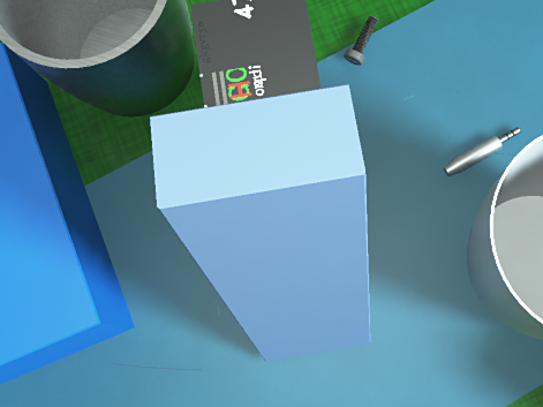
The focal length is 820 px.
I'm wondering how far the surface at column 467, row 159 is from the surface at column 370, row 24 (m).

0.093

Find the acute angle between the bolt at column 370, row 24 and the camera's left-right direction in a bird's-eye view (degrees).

64

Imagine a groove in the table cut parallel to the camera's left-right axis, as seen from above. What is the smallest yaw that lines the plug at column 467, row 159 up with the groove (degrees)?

29

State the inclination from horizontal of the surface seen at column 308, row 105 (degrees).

10

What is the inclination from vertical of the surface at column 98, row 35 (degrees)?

89

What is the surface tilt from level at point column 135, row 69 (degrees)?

88

